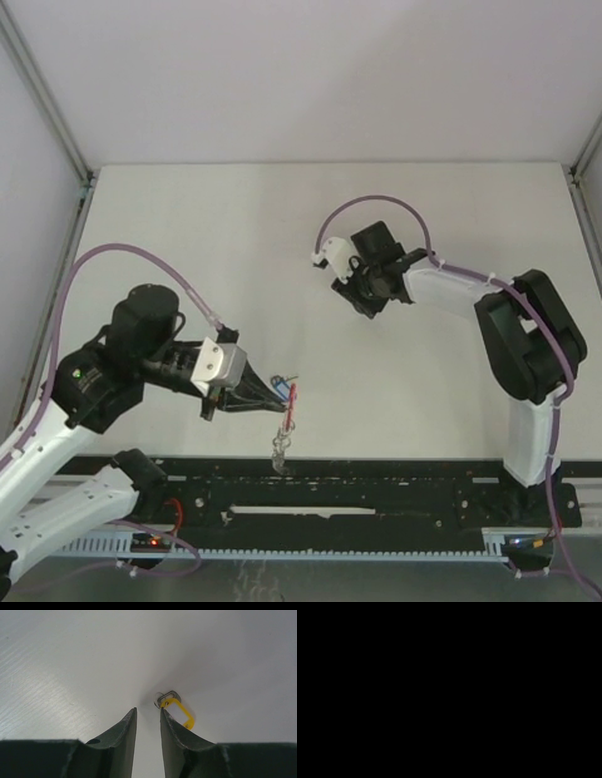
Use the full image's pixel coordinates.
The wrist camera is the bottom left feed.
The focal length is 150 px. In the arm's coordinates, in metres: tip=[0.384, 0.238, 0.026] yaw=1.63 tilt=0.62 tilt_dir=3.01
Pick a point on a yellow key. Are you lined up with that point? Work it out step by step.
Yellow key: at (177, 712)
Going straight down, the gripper lands at: (146, 705)
Error right in the picture: about 0.036 m
Error up in the picture: about -0.009 m
Picture right, in the arm's axes = (cos(yaw), sin(yaw)) = (cos(1.63), sin(1.63)) = (-0.059, 0.998)
Picture up, in the arm's axes = (-sin(yaw), cos(yaw)) = (-0.998, -0.059)
Move = error right * picture right + error up * picture up = 0.036 * (-0.059, 0.998) + (-0.009) * (-0.998, -0.059) = (0.007, 0.036) m
New position = tip + move = (0.384, 0.238) + (0.007, 0.036) = (0.391, 0.274) m
Length of the move = sqrt(0.007^2 + 0.036^2) = 0.037 m
Lined up (within 0.02 m)? 0.037 >= 0.02, so no
